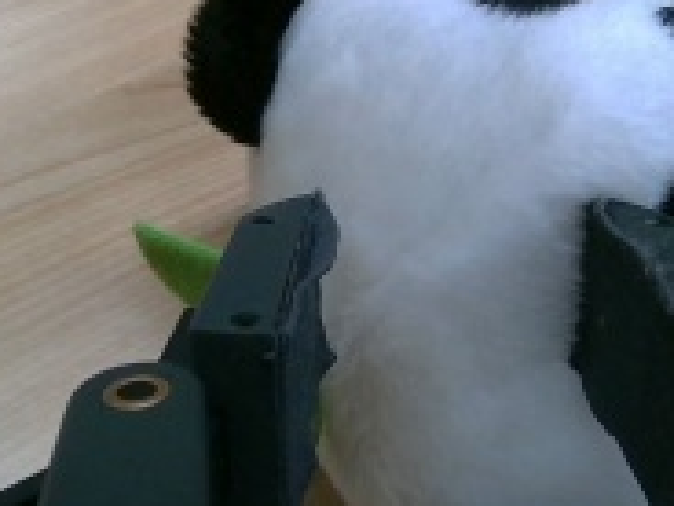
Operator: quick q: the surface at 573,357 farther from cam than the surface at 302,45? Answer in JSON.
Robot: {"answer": false}
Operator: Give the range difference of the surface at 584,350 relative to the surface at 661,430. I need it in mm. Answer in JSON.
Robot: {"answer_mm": 22}
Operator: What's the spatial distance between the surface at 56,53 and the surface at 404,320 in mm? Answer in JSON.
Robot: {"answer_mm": 129}
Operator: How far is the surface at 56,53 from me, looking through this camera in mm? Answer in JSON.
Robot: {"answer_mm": 206}
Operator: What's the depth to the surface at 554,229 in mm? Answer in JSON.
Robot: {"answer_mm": 115}
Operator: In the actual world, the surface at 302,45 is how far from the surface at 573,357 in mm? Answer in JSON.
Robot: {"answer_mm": 79}
